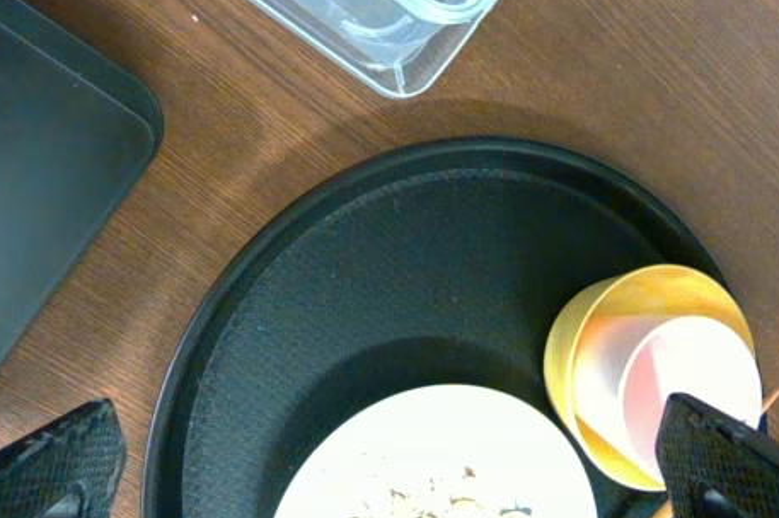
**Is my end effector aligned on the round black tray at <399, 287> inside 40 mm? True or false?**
False

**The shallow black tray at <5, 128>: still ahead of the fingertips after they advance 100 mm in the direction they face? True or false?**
True

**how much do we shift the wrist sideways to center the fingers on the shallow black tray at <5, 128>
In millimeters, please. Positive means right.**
-184

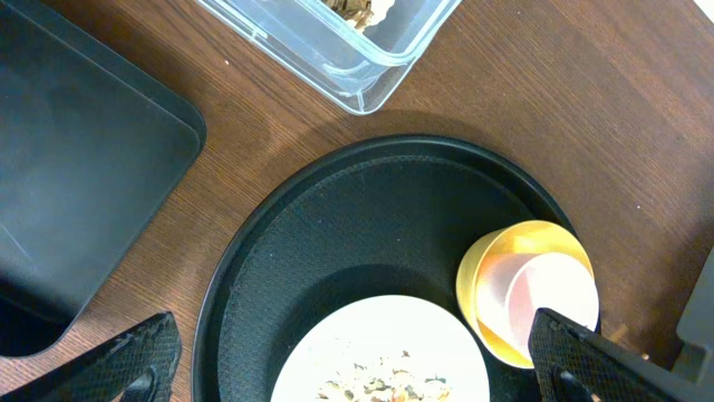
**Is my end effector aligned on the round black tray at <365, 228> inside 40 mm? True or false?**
False

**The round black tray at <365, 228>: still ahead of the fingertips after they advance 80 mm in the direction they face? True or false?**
True

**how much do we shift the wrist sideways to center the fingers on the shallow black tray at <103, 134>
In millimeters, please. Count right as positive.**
-184

